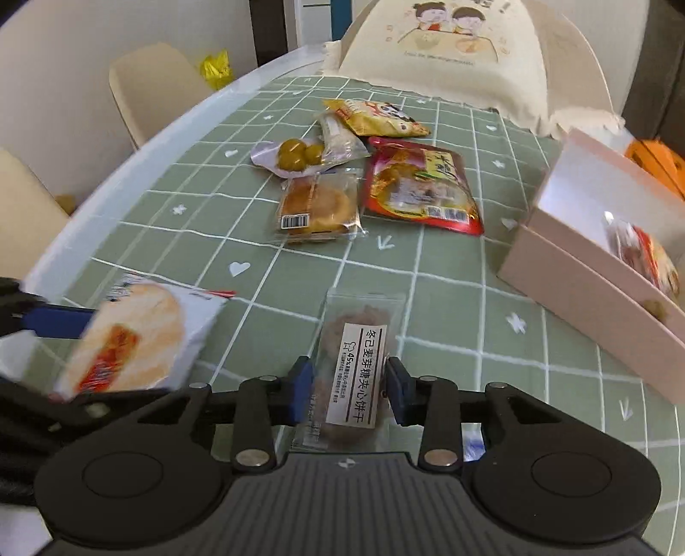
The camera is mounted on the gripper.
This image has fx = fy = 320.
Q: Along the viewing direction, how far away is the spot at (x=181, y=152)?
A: 323 mm.
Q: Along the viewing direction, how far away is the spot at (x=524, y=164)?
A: 291 mm.
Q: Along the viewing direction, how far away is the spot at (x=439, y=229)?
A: 230 mm.
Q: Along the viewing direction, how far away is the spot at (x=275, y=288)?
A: 203 mm.
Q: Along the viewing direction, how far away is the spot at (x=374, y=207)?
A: 226 mm.
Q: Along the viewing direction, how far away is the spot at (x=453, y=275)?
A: 205 mm.
